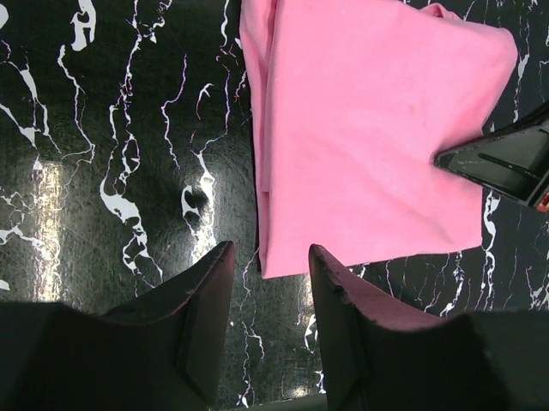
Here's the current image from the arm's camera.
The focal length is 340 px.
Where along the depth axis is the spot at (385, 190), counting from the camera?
~29.1 centimeters
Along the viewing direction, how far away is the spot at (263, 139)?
~25.5 centimeters
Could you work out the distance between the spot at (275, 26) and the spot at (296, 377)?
~29.6 centimeters
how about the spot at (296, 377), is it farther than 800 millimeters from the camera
No
